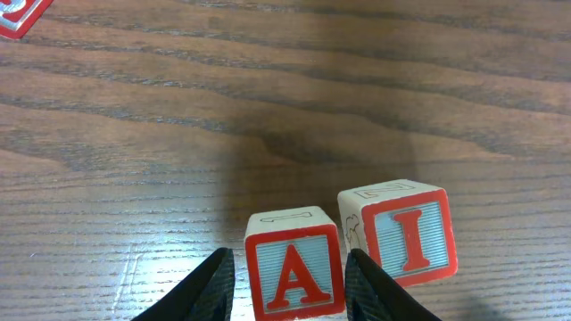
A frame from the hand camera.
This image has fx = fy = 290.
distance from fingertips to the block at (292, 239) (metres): 0.01
